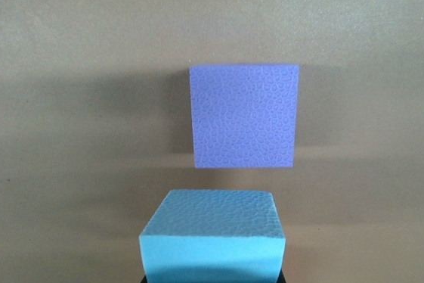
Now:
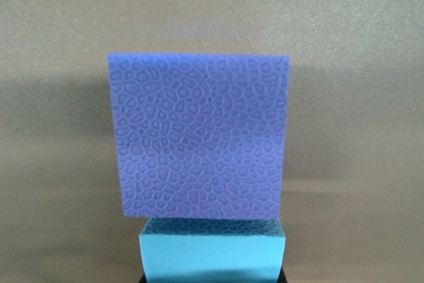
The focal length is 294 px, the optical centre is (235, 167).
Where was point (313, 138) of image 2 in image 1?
[313, 116]
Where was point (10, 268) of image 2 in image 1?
[92, 219]
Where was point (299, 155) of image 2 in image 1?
[304, 128]
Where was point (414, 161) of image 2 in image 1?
[386, 130]
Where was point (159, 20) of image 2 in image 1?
[204, 35]
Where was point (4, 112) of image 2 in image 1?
[94, 103]
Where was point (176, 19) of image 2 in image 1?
[216, 34]
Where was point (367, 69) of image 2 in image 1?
[351, 65]
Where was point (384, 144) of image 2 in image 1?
[364, 118]
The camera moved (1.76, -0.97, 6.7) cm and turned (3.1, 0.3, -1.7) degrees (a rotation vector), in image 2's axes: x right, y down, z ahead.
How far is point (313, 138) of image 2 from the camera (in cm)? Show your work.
Same point in image 1: (313, 116)
Lens distortion: small
Without the rotation = (313, 116) rotated by (-3.1, -0.3, 1.7) degrees = (312, 135)
Disparity in y = 135 - 138 = -3 px, too small to triangulate
Depth ≈ 16.2 cm
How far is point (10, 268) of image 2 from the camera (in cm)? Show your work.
Same point in image 1: (92, 219)
Lens distortion: small
Without the rotation = (92, 219) rotated by (-3.1, -0.3, 1.7) degrees = (87, 231)
Disparity in x = 87 - 10 = 77 px
Pixels from centre = 87 - 235 = -148 px
Depth = (focal length × move right - pixels from centre × move ahead) / disparity = (294 × 1.76 - (-148) × 6.7) / 77 = (517.44 - (-991.6)) / 77 = 1509.04 / 77 = 19.6 cm
